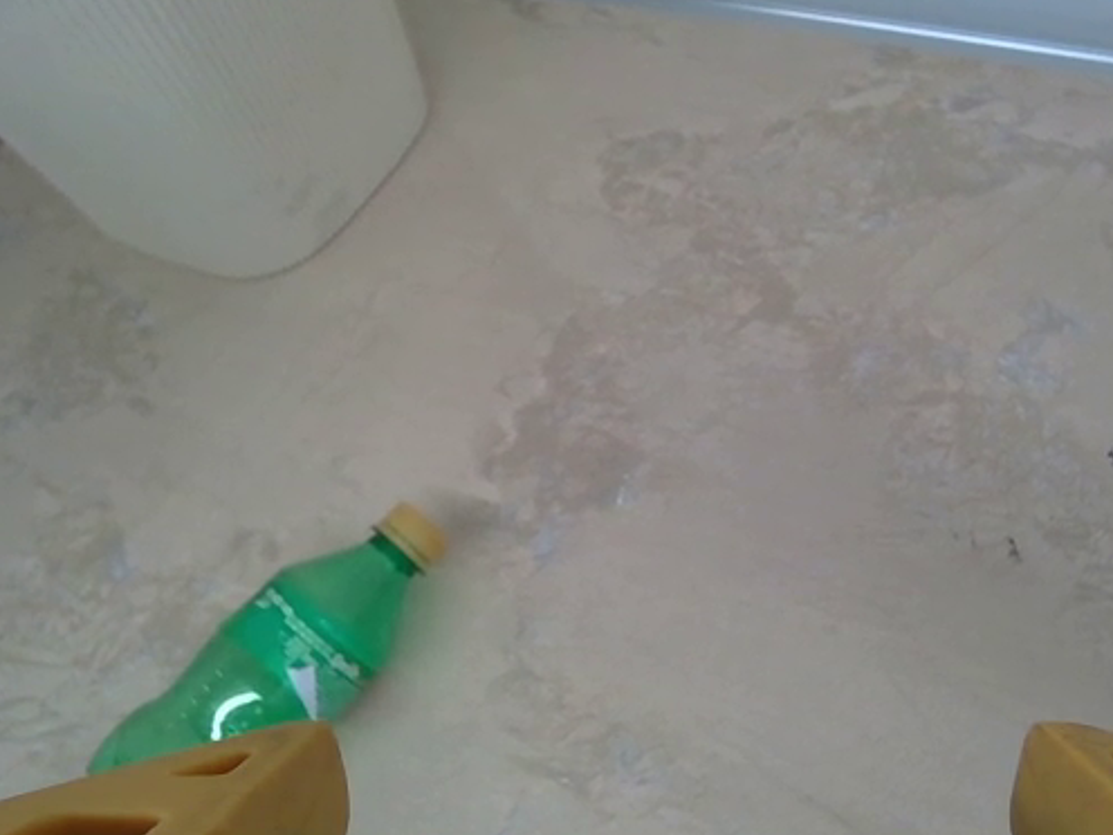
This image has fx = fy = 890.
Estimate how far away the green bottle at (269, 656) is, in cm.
36.4
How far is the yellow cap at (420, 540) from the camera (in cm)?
40.0
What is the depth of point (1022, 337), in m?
0.449
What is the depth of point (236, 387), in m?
0.500
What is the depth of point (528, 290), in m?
0.509
